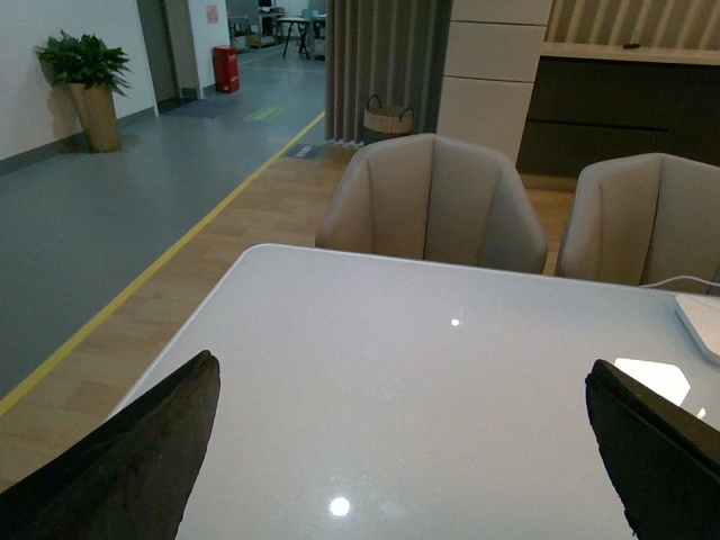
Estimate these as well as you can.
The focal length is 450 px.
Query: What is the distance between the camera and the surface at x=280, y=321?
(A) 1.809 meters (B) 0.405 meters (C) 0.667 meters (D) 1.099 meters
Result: C
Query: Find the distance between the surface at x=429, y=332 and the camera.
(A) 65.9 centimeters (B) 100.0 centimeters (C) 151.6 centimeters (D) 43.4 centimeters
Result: A
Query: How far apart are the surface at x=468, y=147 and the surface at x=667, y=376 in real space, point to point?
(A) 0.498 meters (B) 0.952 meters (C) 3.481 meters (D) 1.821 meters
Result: A
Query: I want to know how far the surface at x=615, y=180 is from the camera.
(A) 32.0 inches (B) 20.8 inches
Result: A
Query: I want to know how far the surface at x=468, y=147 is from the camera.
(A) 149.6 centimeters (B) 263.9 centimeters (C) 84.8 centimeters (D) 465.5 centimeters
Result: C
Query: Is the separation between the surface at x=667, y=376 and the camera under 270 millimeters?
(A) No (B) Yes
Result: A
